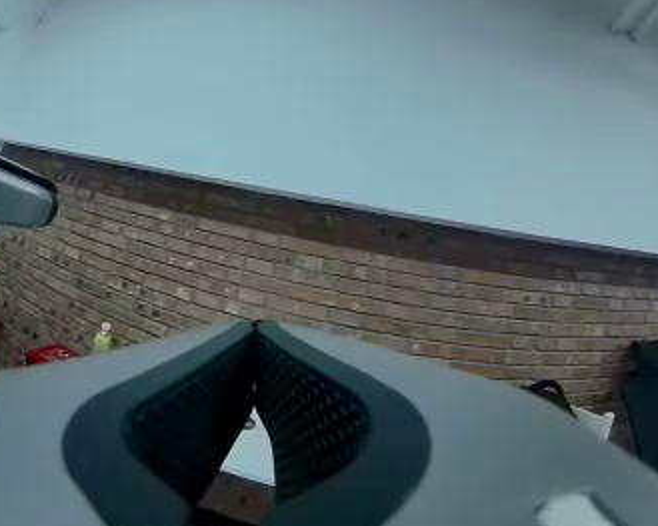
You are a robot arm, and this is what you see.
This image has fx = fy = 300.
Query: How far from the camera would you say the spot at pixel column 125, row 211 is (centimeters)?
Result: 115.3 cm.
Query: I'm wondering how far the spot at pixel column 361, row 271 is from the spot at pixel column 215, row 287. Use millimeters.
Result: 569 mm.
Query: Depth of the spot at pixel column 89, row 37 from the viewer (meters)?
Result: 1.054 m.
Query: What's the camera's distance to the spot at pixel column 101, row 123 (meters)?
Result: 1.032 m.
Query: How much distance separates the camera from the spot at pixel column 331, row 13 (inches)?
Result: 44.1 in.
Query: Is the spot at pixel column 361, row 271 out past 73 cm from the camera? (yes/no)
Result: Yes.
